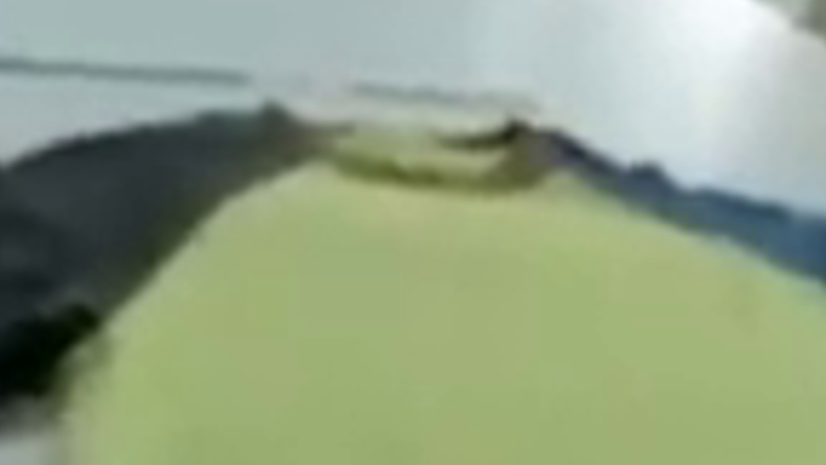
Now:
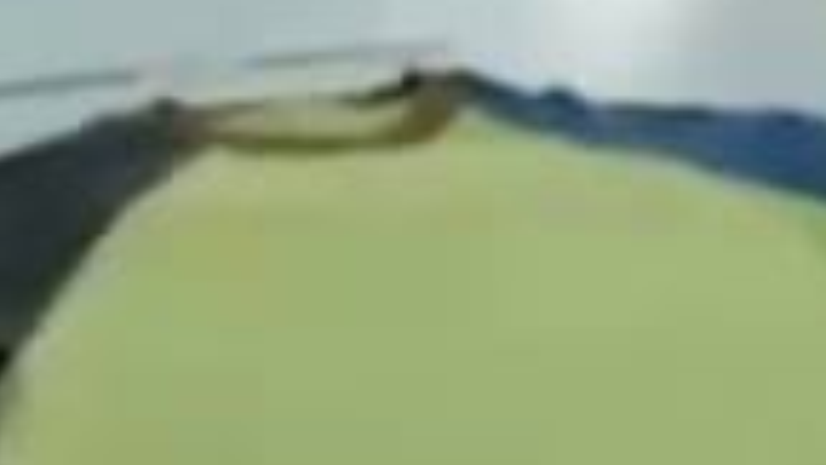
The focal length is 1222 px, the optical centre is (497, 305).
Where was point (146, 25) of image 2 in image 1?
[253, 34]
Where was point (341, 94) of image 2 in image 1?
[443, 133]
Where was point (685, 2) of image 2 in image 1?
[768, 104]
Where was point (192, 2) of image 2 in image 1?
[303, 22]
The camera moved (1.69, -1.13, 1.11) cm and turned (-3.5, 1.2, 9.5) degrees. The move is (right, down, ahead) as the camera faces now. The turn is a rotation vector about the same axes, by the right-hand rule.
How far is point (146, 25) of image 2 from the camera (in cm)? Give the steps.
In image 1: (253, 34)
Lens distortion: too large to triangulate
Depth by eye ≈ 59.5 cm
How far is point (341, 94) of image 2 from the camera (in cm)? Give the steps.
In image 1: (443, 133)
Lens distortion: small
Corrected for the turn = (443, 133) rotated by (3.5, -1.2, -9.5) degrees = (383, 70)
Shift in x = 383 - 341 = 42 px
Pixels from centre = 383 - 497 = -114 px
Depth = (focal length · move right - pixels from centre · move ahead) / shift = (1222 · 1.69 - (-114) · 1.11) / 42 = (2065.18 - (-126.54)) / 42 = 2191.72 / 42 = 52.2 cm
